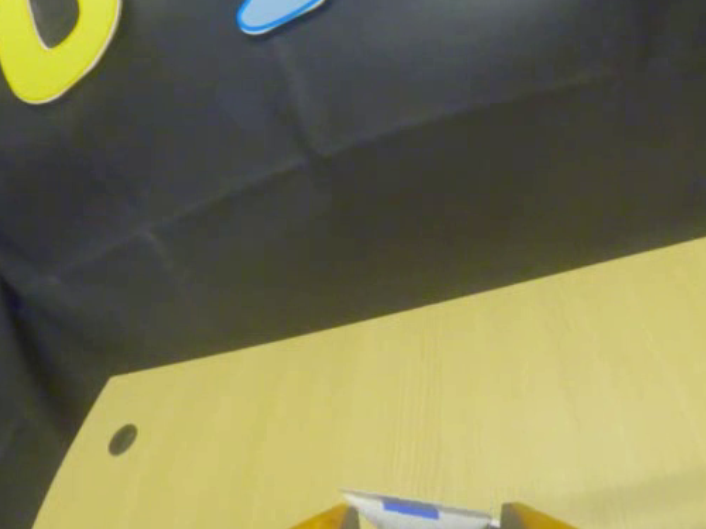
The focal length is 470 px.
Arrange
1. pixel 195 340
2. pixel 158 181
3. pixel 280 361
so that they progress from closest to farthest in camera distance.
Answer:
pixel 280 361 < pixel 158 181 < pixel 195 340

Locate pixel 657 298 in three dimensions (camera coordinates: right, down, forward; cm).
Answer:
(25.7, 2.3, 33.5)

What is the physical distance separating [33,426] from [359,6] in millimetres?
976

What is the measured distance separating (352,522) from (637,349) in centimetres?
27.8

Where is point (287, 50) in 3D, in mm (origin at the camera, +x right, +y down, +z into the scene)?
(-70, -244, 417)

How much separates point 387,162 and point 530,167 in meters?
0.137

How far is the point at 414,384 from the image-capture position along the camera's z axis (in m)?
0.360

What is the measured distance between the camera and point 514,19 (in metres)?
0.344

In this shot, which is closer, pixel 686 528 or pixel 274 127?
pixel 686 528

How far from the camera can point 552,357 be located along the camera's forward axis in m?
0.330

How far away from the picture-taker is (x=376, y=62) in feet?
1.320

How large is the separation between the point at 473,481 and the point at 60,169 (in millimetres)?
669

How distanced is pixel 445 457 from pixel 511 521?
0.575 feet

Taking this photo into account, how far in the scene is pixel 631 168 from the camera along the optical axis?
38.5 cm

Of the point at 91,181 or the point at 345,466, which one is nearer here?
the point at 345,466

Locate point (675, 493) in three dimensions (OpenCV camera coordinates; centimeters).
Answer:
(17.9, 13.8, 18.3)

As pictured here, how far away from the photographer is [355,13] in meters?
0.381

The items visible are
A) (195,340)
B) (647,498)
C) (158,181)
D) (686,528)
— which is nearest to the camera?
(686,528)

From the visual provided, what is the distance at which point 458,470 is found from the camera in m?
0.267

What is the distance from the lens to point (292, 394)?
0.402 metres

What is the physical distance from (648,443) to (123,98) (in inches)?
25.13

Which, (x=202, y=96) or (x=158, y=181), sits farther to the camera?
(x=158, y=181)

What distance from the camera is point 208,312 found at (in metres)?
0.637
